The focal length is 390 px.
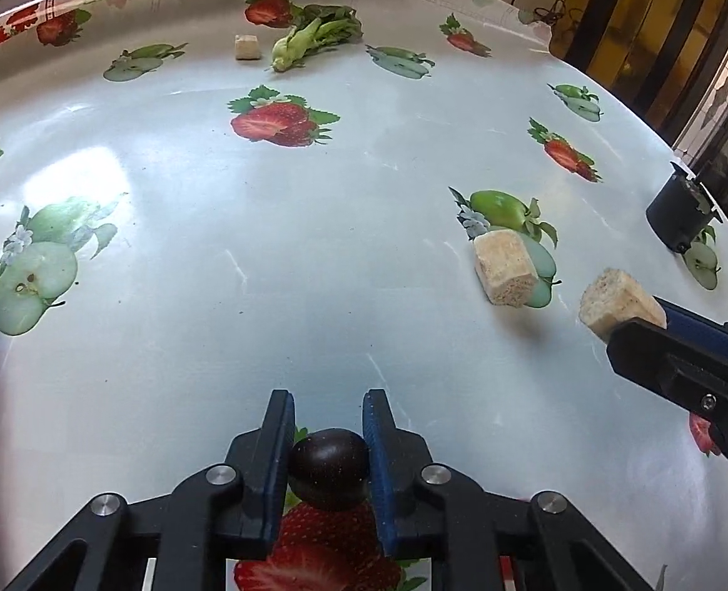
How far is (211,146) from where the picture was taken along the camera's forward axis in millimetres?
216

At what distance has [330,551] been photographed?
0.113 m

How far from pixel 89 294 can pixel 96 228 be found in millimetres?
43

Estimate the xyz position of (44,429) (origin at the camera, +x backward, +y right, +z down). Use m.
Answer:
(-0.107, -0.126, 0.054)

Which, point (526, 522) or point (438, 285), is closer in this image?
point (526, 522)

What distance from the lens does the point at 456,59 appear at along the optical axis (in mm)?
401

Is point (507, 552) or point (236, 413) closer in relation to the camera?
point (507, 552)

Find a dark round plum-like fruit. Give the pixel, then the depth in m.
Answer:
[329,468], 0.094 m

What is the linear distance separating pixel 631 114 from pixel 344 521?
1.830ft

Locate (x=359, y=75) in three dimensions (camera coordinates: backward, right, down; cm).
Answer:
(-30.8, 0.0, -19.8)

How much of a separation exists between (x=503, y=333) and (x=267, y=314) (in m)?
0.112

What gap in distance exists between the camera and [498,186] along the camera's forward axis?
0.823ft

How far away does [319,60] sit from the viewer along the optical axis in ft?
1.036

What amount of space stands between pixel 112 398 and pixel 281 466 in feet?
0.286

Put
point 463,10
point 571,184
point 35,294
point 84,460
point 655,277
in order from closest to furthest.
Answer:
point 84,460, point 35,294, point 655,277, point 571,184, point 463,10

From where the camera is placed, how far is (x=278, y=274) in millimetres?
172

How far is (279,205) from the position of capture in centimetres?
19.6

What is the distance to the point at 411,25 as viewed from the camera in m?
0.421
